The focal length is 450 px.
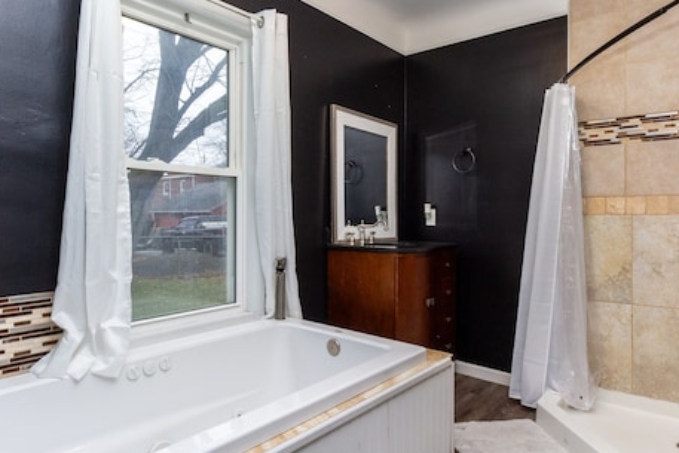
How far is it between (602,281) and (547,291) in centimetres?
36

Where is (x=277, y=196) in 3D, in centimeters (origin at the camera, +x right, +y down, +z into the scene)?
(-31, -15, 236)

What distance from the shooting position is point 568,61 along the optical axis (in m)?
2.56

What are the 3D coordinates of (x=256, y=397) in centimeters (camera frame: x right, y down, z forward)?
(-38, 81, 222)

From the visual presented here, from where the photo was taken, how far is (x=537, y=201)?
2.45 meters

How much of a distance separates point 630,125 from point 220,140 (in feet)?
7.26

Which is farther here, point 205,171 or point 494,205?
point 494,205

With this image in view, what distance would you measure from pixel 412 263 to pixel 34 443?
69.2 inches

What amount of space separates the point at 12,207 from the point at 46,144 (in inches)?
9.7

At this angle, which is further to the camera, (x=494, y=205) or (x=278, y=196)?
(x=494, y=205)

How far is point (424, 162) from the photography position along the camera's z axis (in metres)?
3.27

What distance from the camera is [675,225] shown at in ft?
7.09

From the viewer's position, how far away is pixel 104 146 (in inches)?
69.6

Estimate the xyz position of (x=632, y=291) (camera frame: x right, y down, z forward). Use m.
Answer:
(1.61, 0.36, 2.31)

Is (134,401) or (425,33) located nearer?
(134,401)

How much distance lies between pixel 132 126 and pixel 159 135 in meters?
0.12

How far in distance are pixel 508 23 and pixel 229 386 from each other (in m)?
2.71

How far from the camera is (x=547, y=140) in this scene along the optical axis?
2.40 m

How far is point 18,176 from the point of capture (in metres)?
1.70

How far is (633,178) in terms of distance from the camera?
230 cm

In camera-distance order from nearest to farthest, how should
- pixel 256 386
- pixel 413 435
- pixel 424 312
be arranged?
pixel 413 435 < pixel 256 386 < pixel 424 312

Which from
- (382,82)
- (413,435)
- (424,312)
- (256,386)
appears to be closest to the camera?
(413,435)

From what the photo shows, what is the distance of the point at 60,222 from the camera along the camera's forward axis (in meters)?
1.80
